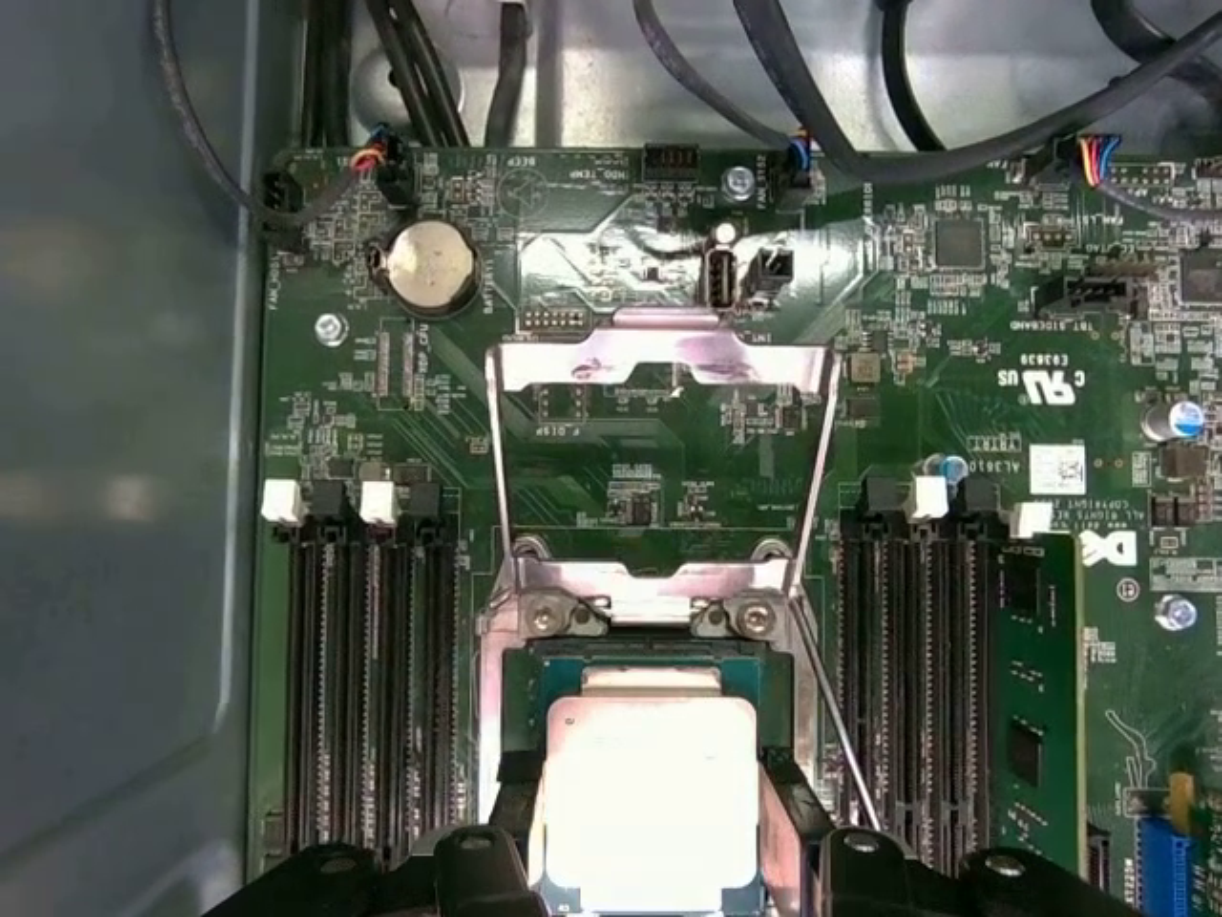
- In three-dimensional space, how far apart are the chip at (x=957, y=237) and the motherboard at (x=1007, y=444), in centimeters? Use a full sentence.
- From the chip at (x=957, y=237) to the motherboard at (x=1007, y=444) it is 5.0 cm.
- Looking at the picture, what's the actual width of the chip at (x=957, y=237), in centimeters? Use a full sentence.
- A grasp on the chip at (x=957, y=237) requires a jaw opening of about 1.2 cm.
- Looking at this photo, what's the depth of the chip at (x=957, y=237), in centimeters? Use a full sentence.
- The depth of the chip at (x=957, y=237) is 17.6 cm.
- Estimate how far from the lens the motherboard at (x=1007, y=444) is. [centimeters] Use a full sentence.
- In this image, the depth of the motherboard at (x=1007, y=444) is roughly 17.4 cm.
